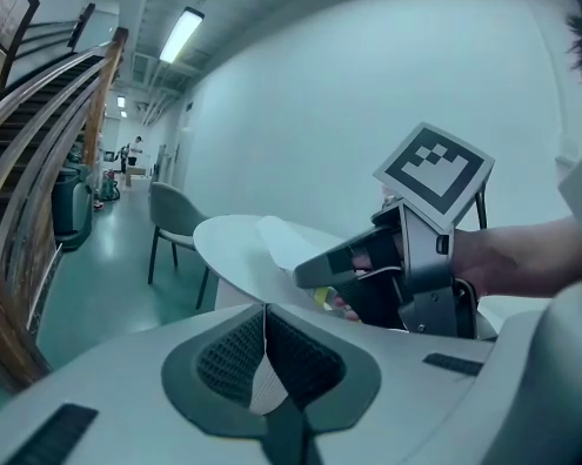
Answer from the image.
Question: Depth reading at the surface at (182, 126) in m?
Answer: ~2.544 metres

Question: Distance of the surface at (267, 273) from camera < 0.2 metres?
Answer: no

Question: What's the camera's distance to the surface at (325, 199) in m?
Answer: ~0.866 metres

Question: Compute the norm of the vector from the surface at (228, 145) to the surface at (267, 273). Answer in m.
Answer: ~1.521 metres

Question: What's the depth of the surface at (300, 351) in this frame in m?
Answer: ~0.080 metres

Question: How far into the scene is the surface at (228, 145), counting from the camera in m?
Answer: ~1.458 metres

